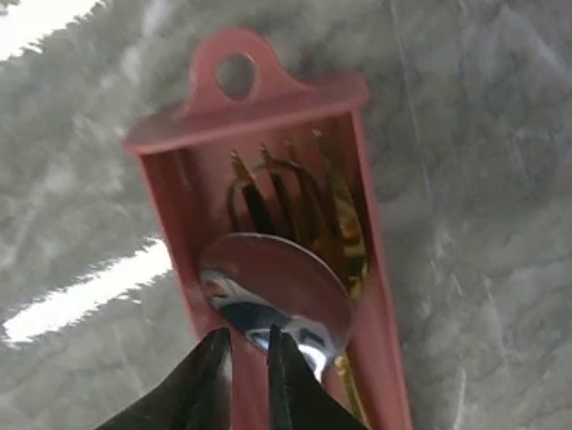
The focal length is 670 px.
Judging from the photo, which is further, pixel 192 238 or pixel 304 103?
pixel 192 238

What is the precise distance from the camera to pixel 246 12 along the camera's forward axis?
0.15 meters

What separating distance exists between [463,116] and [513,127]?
1.2 centimetres

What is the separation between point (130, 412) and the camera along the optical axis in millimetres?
96

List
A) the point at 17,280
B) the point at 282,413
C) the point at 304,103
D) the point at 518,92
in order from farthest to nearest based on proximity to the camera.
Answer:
1. the point at 17,280
2. the point at 518,92
3. the point at 304,103
4. the point at 282,413

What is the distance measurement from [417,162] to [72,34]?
0.08 metres

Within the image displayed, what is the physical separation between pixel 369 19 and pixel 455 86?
0.080 feet

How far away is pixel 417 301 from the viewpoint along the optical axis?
176mm

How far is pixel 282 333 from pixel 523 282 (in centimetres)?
6.9

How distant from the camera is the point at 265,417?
7.49 inches

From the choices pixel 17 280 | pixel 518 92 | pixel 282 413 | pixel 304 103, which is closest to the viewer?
pixel 282 413

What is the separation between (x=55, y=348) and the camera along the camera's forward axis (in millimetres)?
187

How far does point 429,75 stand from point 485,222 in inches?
1.56

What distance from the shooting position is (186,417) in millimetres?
94

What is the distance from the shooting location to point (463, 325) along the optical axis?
17.9 cm

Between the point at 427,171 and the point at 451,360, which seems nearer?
the point at 427,171

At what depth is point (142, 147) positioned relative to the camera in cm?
14.2

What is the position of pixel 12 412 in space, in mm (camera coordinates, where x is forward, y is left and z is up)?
(198, 83, -60)

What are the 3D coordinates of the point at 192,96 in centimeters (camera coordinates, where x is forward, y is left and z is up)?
(14.3, 2.0, 2.5)

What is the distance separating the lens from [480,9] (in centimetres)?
14.7

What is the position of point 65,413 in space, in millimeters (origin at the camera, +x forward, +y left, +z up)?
(197, 67, -60)

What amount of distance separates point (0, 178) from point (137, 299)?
0.152 ft

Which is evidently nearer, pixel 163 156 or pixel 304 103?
pixel 304 103
